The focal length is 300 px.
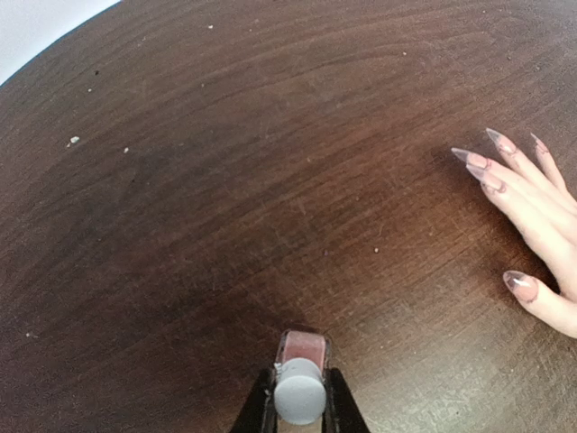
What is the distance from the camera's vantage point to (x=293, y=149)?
17.1cm

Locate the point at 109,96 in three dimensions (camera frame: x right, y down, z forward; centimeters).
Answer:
(-14.4, -9.9, 18.9)

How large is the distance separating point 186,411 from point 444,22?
349 millimetres

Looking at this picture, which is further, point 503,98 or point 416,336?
point 503,98

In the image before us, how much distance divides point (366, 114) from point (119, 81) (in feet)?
0.618

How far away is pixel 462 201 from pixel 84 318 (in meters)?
0.236

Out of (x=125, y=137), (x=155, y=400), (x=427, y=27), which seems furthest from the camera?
(x=427, y=27)

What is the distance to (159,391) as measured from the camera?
13.5cm

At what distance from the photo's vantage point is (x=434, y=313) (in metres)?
0.145

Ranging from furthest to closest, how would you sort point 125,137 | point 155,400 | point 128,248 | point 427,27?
point 427,27 > point 125,137 > point 128,248 > point 155,400

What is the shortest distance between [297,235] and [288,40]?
149mm

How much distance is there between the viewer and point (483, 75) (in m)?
0.192

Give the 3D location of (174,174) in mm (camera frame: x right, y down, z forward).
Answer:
(-72, -30, 168)

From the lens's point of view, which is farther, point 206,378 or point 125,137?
point 125,137

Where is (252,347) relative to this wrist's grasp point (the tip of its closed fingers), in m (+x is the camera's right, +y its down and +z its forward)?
(-0.023, 0.008, 0.049)

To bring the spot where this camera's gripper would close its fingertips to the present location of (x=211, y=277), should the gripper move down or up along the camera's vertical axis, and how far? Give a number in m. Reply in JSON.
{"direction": "up", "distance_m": 0.026}

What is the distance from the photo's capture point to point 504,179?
13.5 centimetres

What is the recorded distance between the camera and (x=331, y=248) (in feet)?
0.510

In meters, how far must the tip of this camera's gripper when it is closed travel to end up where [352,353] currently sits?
0.056

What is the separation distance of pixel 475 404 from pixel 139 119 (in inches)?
10.85

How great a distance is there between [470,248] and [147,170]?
0.197 meters

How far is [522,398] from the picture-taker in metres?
0.128

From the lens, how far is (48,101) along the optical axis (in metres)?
0.193

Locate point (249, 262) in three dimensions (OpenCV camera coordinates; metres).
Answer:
(-0.024, 0.019, 0.154)

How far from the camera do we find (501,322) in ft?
0.466

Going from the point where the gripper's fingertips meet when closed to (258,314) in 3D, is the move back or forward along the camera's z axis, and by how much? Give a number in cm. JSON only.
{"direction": "forward", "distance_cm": 5.4}

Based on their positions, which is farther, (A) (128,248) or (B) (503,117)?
(B) (503,117)
